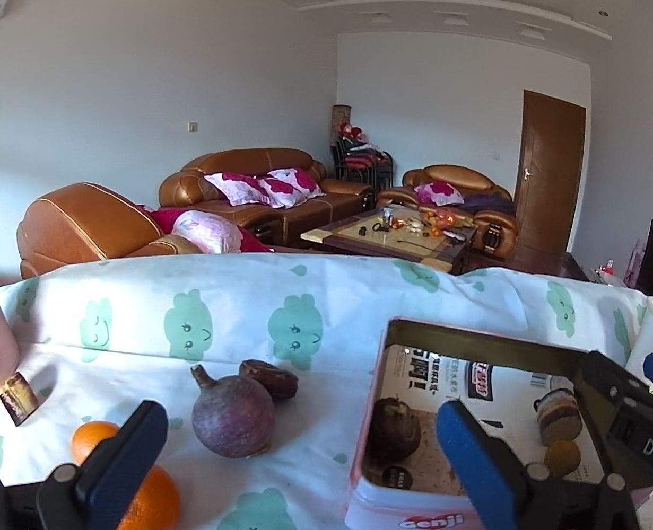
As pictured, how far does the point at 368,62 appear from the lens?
400.2cm

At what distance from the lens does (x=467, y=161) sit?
386.5 centimetres

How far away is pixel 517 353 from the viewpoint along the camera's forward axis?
0.226m

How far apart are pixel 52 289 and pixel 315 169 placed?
3.619 metres

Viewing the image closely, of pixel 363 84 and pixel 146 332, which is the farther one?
pixel 363 84

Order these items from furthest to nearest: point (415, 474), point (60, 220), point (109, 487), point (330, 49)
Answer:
point (330, 49)
point (60, 220)
point (415, 474)
point (109, 487)

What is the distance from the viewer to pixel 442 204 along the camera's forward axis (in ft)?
10.857

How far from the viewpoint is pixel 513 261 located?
3.190 m

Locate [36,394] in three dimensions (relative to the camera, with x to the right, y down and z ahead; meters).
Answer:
(-0.238, 0.096, 0.170)

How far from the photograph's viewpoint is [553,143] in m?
3.267

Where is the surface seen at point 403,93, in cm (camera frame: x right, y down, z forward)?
(108.4, -240.1, 395.3)

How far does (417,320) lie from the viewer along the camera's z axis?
0.238 meters

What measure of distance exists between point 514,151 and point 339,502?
453.0cm

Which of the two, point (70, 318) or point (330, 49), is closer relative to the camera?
point (70, 318)

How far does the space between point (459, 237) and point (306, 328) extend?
1872 mm

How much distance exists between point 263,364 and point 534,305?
26.7cm

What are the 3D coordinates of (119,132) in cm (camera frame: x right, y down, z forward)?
(-147.7, -104.4, 190.0)

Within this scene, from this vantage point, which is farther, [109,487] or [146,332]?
[146,332]

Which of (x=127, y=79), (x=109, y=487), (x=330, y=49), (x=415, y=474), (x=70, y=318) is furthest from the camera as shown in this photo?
(x=330, y=49)

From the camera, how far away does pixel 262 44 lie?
2.902 metres

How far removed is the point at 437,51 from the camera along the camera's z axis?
354.6 cm

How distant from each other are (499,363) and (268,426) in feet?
0.637

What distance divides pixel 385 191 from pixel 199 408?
11.863ft
